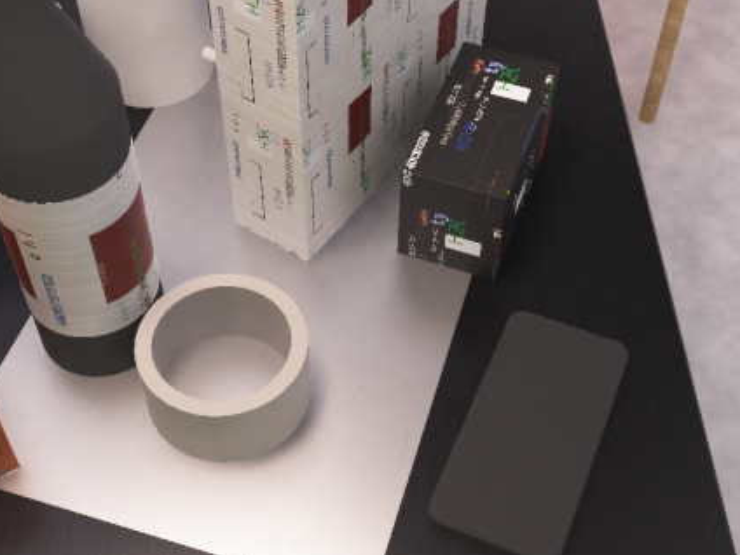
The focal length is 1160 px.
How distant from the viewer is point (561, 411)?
648 millimetres

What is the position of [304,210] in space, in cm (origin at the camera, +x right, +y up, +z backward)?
(-3.9, 4.0, -68.1)

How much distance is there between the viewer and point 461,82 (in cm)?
71.2

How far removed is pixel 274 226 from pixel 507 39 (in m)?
0.26

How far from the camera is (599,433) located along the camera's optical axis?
639mm

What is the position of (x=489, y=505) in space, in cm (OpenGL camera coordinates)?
(6.2, -11.9, -61.1)

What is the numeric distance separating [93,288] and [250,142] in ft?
0.43

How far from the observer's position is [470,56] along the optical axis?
2.386ft

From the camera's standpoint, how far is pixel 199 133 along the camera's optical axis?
0.79 m

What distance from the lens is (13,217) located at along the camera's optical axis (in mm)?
562

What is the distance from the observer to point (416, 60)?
71.7 cm

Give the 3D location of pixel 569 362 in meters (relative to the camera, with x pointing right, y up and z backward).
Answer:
(0.114, -0.048, -0.668)

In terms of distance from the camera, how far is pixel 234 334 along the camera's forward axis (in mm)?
684

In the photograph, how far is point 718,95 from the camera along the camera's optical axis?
201.7 centimetres
